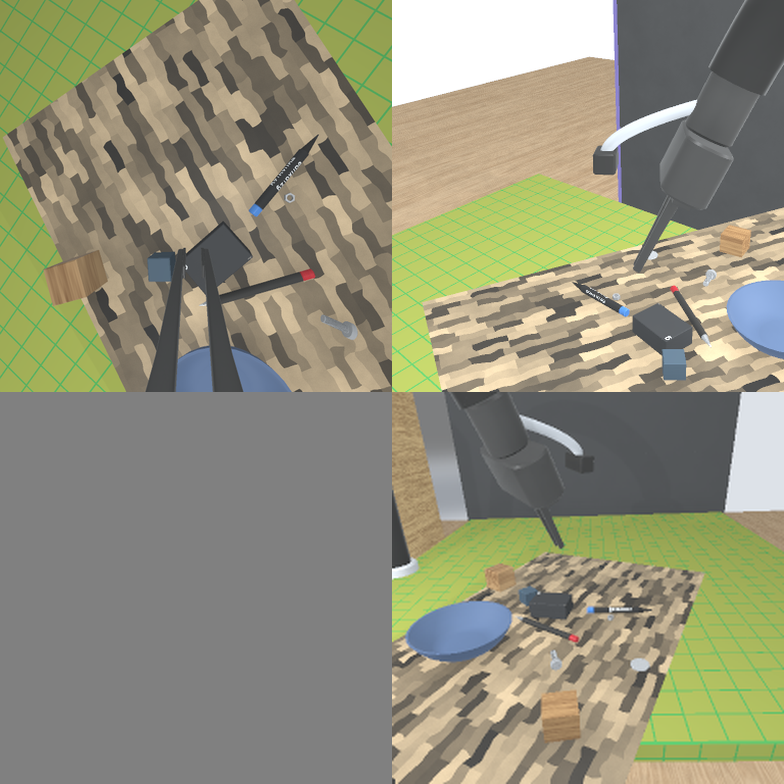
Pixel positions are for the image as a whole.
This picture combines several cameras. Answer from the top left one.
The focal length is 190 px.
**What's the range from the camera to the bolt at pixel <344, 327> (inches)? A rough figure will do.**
Estimated at 8 in.

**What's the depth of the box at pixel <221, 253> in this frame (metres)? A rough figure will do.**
Depth: 0.20 m.

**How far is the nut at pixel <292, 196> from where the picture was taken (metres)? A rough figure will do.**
About 0.21 m.

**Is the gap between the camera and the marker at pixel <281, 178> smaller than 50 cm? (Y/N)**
Y

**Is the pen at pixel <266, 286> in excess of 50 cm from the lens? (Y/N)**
N

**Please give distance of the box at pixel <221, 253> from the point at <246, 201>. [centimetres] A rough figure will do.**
roughly 7 cm

